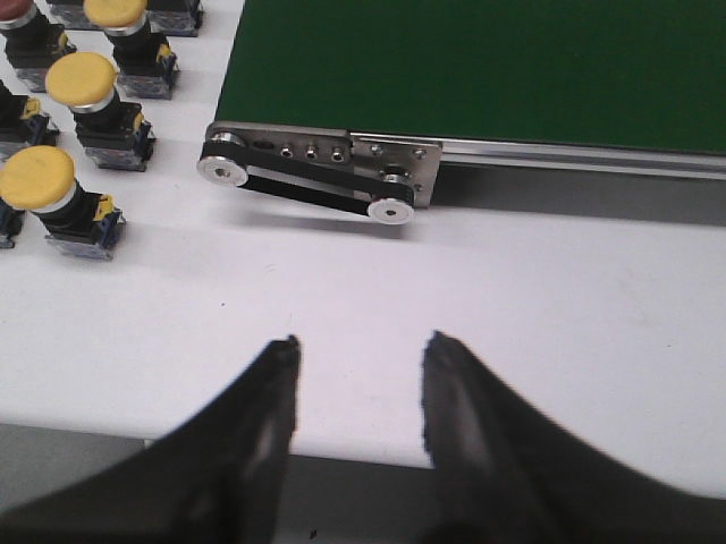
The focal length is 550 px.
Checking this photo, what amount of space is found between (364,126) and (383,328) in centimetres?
11.6

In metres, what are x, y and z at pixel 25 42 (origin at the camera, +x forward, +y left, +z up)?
(0.368, 0.222, 0.135)

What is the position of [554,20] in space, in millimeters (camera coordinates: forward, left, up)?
(338, -114, 136)

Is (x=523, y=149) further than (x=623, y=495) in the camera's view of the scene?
Yes

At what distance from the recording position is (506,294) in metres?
0.34

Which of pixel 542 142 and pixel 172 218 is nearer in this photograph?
pixel 542 142

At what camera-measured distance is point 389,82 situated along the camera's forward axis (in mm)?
319

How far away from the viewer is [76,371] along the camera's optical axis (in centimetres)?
31.8

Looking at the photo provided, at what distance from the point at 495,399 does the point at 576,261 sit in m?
0.28

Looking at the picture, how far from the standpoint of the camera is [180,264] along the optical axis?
1.137ft

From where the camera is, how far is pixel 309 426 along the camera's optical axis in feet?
0.99

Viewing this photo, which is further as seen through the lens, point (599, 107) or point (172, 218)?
point (172, 218)

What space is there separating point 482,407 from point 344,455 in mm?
227

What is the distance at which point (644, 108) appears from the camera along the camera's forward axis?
0.31 meters

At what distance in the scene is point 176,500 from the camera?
6.3 cm

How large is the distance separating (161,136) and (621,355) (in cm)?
32.7

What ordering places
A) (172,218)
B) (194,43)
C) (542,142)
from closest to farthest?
(542,142) < (172,218) < (194,43)

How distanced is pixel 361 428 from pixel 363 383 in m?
0.02

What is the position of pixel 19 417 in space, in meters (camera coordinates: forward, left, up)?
(0.308, 0.189, -0.094)

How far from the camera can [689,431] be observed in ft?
0.98

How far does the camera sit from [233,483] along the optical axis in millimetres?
82

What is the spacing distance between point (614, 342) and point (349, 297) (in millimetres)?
155

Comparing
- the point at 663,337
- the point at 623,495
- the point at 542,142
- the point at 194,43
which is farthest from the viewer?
the point at 194,43
